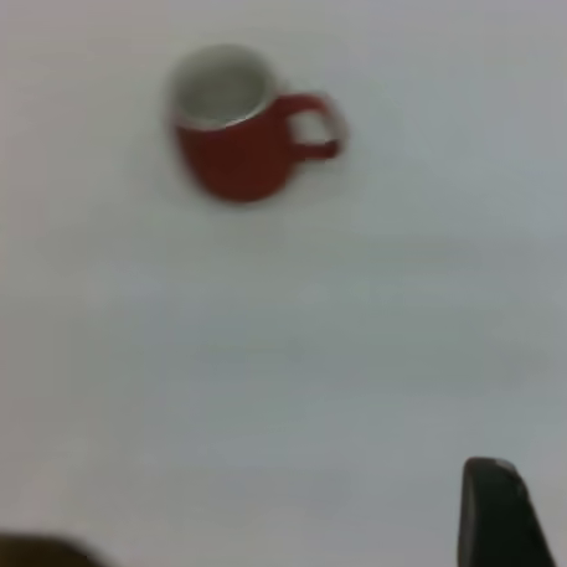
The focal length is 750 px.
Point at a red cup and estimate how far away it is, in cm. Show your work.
Pixel: (241, 149)
Opposite edges: (207, 49), (287, 182)
Size in pixels = sqrt((287 - 207)**2 + (182 - 49)**2) = 155 px
True size ~ 11.0 cm
Distance = focal length * true size / size in pixels = 750 * 11.0 / 155 = 53.2 cm
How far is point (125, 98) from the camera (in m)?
0.633
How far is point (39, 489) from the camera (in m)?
0.487
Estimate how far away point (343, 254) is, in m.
0.546
